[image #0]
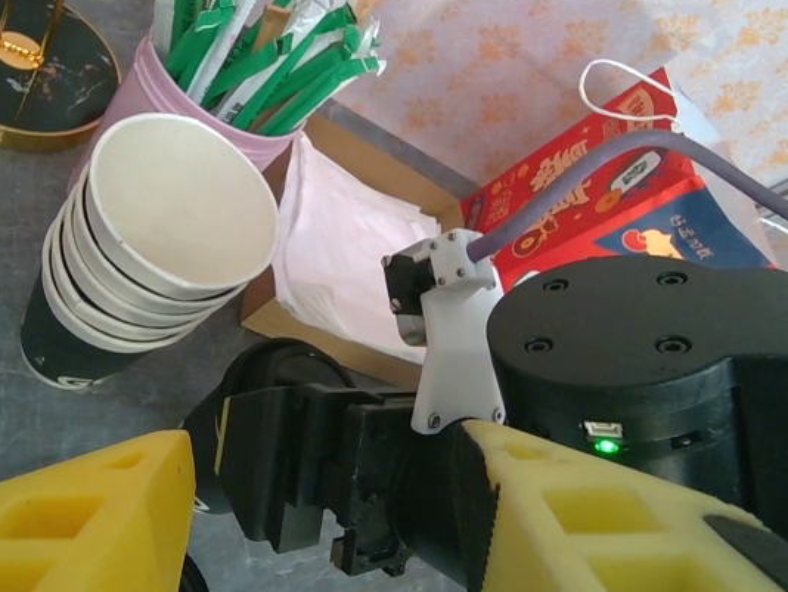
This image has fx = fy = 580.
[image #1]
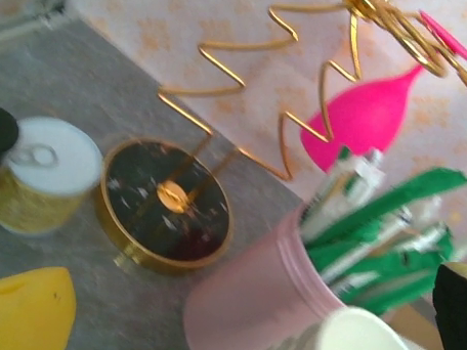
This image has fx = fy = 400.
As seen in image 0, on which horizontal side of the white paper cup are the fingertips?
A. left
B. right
B.
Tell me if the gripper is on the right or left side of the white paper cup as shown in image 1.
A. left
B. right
A.
